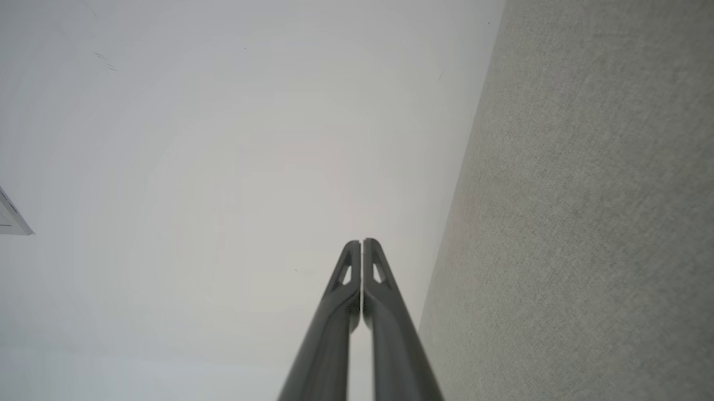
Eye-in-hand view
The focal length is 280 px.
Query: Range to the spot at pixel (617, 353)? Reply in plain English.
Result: From the viewpoint of this photo, the spot at pixel (617, 353) is 5.5 inches away.
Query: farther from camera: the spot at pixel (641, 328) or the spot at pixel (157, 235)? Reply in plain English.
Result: Of the spot at pixel (641, 328) and the spot at pixel (157, 235), the one with the larger depth is the spot at pixel (157, 235).
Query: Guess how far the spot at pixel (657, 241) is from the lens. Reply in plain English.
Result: In this image, the depth of the spot at pixel (657, 241) is roughly 4.8 inches.
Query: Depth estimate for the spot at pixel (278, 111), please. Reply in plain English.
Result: The camera's distance to the spot at pixel (278, 111) comes out to 19.0 inches.
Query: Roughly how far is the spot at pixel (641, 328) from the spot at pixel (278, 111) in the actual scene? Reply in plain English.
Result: Between the spot at pixel (641, 328) and the spot at pixel (278, 111), the distance is 19.8 inches.
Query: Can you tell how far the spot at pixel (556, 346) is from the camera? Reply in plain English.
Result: The camera sees the spot at pixel (556, 346) at a depth of 7.2 inches.
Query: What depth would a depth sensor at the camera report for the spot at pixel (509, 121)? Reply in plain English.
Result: From the viewpoint of this photo, the spot at pixel (509, 121) is 10.3 inches away.
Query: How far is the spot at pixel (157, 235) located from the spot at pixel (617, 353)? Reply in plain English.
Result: As the crow flies, the spot at pixel (157, 235) to the spot at pixel (617, 353) is 27.8 inches.
